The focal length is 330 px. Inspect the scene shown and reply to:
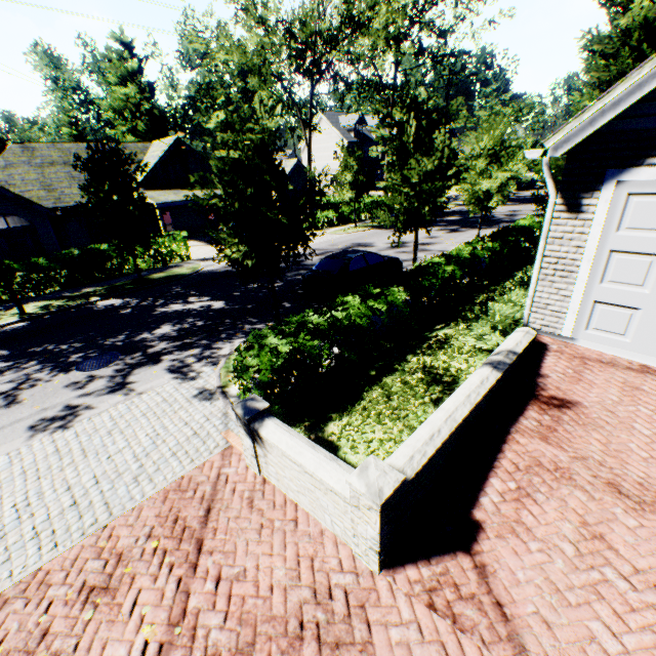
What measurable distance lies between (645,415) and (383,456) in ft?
13.2

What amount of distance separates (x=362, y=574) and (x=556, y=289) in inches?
235

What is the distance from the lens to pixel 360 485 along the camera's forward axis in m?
3.38

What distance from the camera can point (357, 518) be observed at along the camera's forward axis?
3.65 meters

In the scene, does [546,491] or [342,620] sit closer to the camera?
[342,620]

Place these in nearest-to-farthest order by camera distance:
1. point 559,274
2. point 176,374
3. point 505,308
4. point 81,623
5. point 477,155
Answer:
point 81,623 → point 559,274 → point 505,308 → point 176,374 → point 477,155

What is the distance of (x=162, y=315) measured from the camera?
1286 cm

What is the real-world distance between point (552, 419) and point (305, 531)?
4140mm

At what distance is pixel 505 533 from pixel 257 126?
8659 mm

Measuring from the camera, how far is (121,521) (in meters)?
5.16

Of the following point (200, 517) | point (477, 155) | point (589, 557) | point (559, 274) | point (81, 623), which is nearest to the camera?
point (589, 557)

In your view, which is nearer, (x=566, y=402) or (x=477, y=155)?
(x=566, y=402)

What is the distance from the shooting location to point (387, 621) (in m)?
3.33

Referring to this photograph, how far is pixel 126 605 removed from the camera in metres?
3.94

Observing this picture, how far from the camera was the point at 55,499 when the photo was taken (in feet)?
18.2

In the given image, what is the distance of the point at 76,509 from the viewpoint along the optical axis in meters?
5.38

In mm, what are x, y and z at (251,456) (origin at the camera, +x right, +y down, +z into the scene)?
(-1283, 2162, 5512)

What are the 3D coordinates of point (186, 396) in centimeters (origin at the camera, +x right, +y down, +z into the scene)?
(-345, 165, 796)

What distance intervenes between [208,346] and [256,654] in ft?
26.4

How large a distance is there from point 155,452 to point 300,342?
3.53 meters

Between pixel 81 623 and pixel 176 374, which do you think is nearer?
pixel 81 623

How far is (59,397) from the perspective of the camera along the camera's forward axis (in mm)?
8289

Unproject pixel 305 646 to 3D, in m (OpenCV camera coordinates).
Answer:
(-0.22, 3.17, 3.27)
